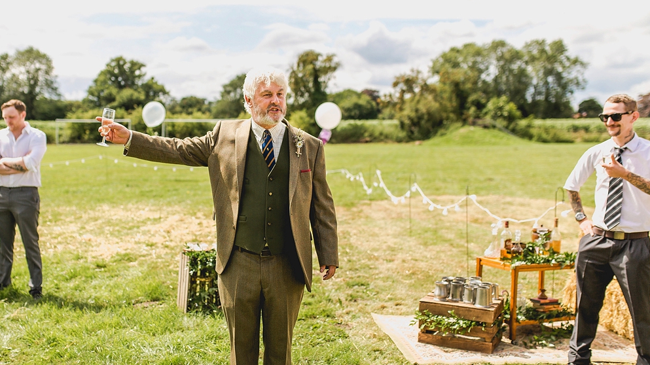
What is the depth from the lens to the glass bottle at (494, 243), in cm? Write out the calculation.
Edge pixels: (493, 223), (491, 257)
Real size across the line of sight: about 34.4 cm
Size in the image = sqrt((493 - 491)^2 + (257 - 223)^2) = 34 px
Focal length: about 540 px
Depth = focal length * real size / size in the image = 540 * 34.4 / 34 = 546.4 cm
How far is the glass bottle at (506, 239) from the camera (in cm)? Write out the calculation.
Edge pixels: (506, 221), (505, 258)
Real size across the line of sight: about 36.8 cm
Size in the image = sqrt((506 - 505)^2 + (258 - 221)^2) = 37 px
Depth = focal length * real size / size in the image = 540 * 36.8 / 37 = 537.1 cm
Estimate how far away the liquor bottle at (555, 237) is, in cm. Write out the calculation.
Edge pixels: (555, 217), (555, 252)
Real size across the line of sight: about 35.1 cm
Size in the image = 252 - 217 = 35 px
Depth = focal length * real size / size in the image = 540 * 35.1 / 35 = 541.5 cm
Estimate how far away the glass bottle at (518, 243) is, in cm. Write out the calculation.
Edge pixels: (519, 229), (516, 254)
Real size across the line of sight: about 24.3 cm
Size in the image = sqrt((519 - 516)^2 + (254 - 229)^2) = 25 px
Depth = focal length * real size / size in the image = 540 * 24.3 / 25 = 524.9 cm
